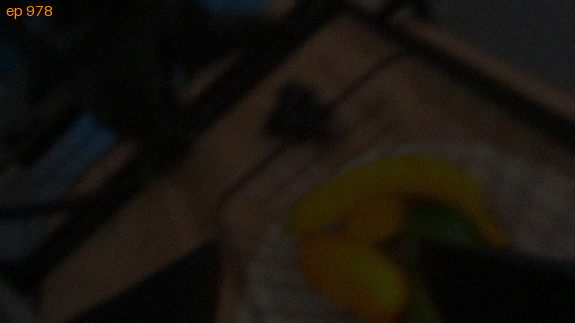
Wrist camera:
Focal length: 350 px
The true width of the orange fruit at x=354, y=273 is 59 millimetres.
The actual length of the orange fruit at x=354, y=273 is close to 110 millimetres.
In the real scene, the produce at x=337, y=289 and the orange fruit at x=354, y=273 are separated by 21 millimetres, point to point.
